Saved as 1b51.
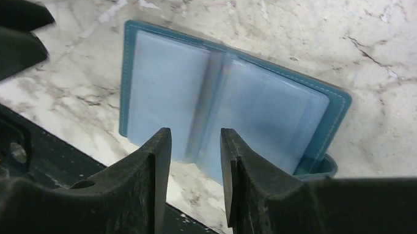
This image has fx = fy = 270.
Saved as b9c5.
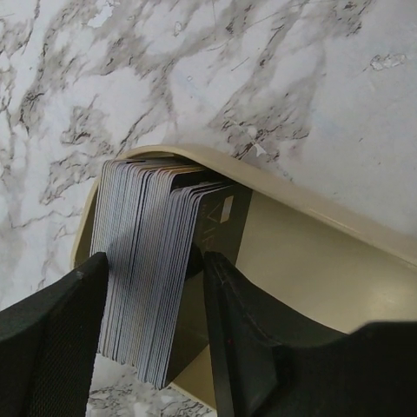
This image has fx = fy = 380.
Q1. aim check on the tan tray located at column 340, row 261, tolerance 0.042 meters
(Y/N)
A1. N

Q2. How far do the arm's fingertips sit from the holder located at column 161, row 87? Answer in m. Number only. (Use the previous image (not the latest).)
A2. 0.060

